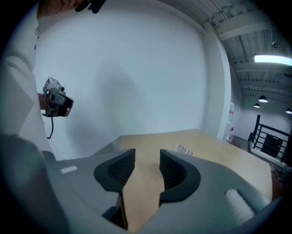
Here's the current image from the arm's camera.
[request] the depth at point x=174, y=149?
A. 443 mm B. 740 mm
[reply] A
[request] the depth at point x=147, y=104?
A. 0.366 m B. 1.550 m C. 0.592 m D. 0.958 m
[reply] C
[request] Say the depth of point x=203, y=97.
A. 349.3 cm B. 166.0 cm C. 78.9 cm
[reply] C
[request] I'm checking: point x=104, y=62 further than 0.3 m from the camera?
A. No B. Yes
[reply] B
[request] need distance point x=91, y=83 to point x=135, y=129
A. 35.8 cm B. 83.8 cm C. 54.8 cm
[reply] C
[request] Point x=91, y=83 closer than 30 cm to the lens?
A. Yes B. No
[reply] B
